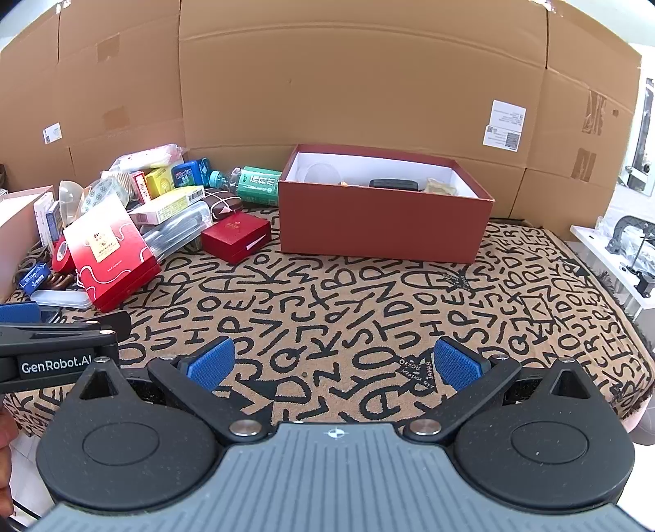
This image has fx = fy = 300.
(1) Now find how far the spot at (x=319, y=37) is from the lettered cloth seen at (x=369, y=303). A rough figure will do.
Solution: About 42 centimetres
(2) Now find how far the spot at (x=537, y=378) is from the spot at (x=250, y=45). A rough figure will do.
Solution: About 56 centimetres
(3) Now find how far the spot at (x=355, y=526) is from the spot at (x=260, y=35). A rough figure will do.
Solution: About 57 centimetres
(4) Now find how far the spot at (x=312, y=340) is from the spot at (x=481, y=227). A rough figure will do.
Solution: About 27 centimetres
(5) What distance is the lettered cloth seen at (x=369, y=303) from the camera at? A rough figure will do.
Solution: About 35 centimetres
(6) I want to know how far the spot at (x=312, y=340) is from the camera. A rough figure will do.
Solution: About 30 centimetres
